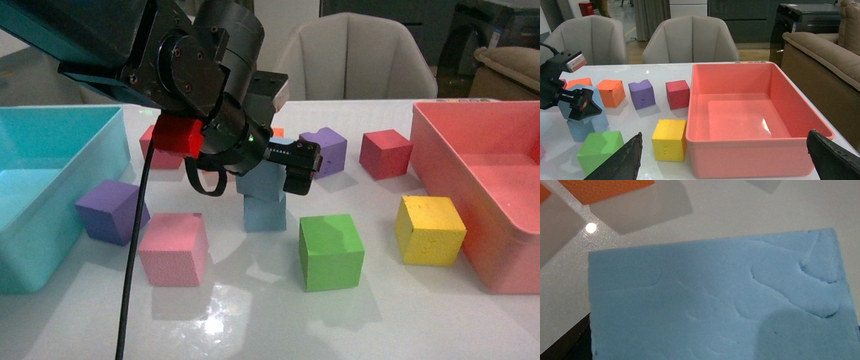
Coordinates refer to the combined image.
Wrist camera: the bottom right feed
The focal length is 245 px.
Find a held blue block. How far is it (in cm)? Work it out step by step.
Location: (721, 310)
Opposite edges: (591, 332), (854, 311)
Size in pixels = √((854 - 591)² + (332 - 311)²) = 264 px
Physical size ≈ 7.0 cm
Distance from the camera = focal length × physical size / size in pixels = 245 × 7.0 / 264 = 6.5 cm
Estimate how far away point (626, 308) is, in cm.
6.5
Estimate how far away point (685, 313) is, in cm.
6.4
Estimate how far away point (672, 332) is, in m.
0.063
